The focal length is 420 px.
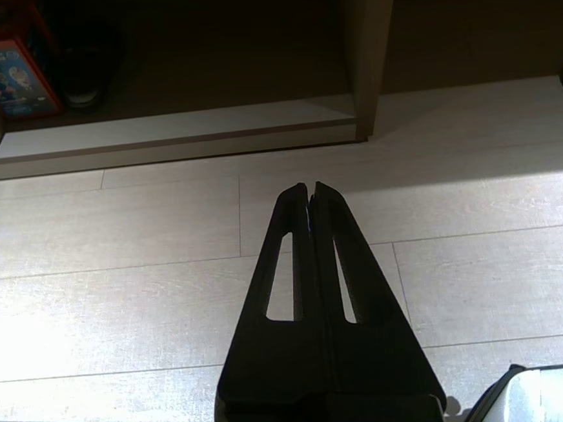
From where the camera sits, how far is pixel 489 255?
76.8cm

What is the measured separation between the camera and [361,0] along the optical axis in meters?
0.715

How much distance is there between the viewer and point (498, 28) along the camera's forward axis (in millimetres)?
1089

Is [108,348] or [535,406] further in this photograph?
[108,348]

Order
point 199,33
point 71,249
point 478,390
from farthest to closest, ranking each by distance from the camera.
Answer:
point 199,33
point 71,249
point 478,390

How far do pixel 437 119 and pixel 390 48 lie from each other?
25.4 centimetres

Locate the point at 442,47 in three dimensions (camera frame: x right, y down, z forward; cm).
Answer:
(40.5, -41.3, 106.9)

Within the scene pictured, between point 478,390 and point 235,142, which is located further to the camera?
point 235,142

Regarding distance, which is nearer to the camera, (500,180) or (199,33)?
(500,180)

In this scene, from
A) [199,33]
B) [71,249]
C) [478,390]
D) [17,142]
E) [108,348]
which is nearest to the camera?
[478,390]

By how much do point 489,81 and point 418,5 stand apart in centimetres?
33.3

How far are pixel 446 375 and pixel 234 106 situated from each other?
0.654 m

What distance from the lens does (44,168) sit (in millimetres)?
925

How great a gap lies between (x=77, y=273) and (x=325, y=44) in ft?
2.436

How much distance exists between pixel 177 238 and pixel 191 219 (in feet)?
0.161

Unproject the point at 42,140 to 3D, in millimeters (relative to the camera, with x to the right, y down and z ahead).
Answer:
(-520, -155, 906)

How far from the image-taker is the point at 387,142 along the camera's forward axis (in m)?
0.923

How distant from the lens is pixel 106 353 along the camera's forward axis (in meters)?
0.727

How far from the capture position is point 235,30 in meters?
1.052

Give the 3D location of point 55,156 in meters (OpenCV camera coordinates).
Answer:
(-0.488, -0.119, 0.900)

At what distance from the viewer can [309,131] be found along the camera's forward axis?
88.9 cm

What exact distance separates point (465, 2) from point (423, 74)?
1.039ft

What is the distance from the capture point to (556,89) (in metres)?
0.964
